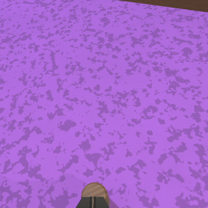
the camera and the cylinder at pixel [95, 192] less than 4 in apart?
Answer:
no
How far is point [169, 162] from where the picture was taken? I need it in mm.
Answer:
around 184 mm
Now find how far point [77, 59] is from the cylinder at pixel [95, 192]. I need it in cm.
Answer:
around 17.0 cm
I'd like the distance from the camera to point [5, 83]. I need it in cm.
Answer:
around 25.3 cm
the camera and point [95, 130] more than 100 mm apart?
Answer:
yes
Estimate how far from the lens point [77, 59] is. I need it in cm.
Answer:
around 26.6 cm
